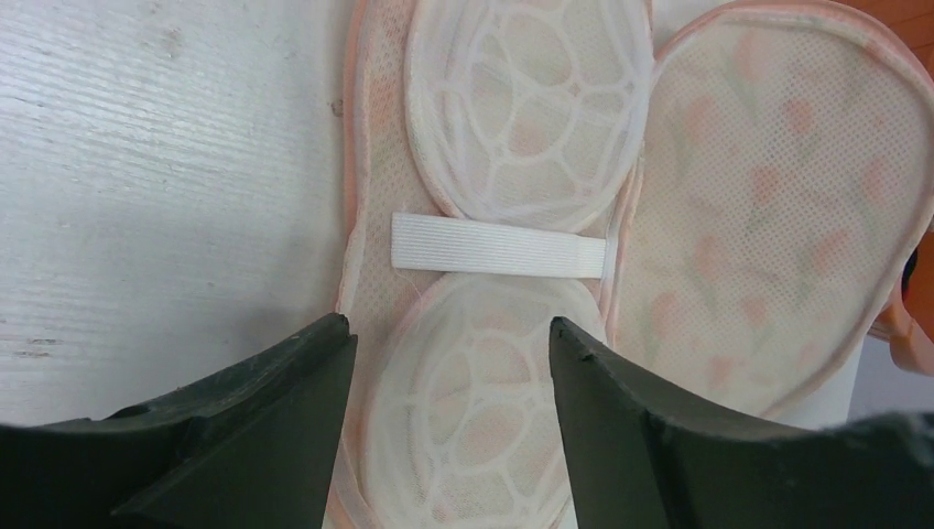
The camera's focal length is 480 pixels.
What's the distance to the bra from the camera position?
11.4 in

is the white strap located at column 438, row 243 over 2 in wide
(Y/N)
N

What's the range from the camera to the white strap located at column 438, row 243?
7.9 in

